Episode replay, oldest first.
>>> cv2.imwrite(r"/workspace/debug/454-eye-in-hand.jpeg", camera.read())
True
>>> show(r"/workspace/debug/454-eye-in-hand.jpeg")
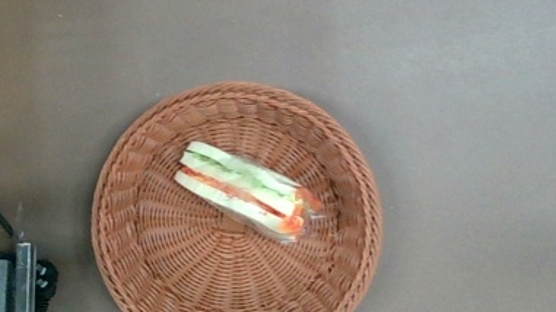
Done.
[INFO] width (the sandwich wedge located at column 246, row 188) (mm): 49
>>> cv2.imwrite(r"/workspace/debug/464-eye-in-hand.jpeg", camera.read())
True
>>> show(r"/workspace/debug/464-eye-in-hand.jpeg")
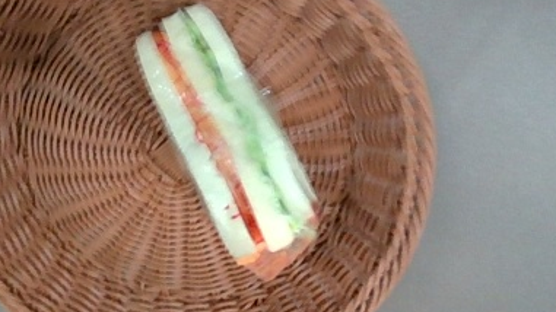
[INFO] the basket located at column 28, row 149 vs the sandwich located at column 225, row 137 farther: basket
